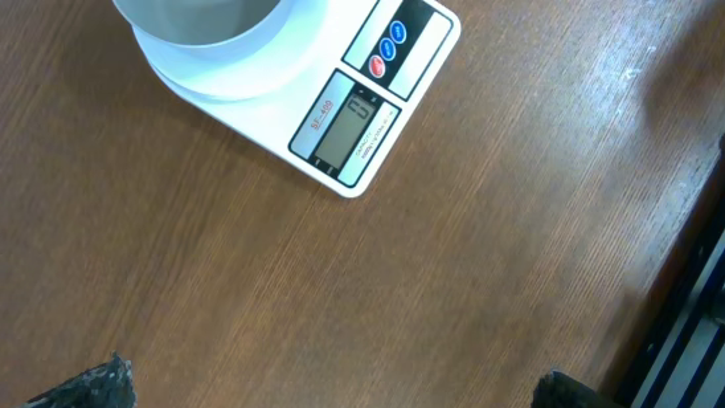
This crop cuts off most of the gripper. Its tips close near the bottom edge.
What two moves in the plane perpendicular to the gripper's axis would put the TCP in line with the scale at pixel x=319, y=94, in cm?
Move 1.4 centimetres left and 3.0 centimetres up.
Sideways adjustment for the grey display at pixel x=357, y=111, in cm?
Estimate: 1.3 centimetres right.
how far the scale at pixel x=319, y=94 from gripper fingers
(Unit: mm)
248 millimetres from the fingertips.
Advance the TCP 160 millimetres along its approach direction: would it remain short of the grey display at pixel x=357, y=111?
Yes.
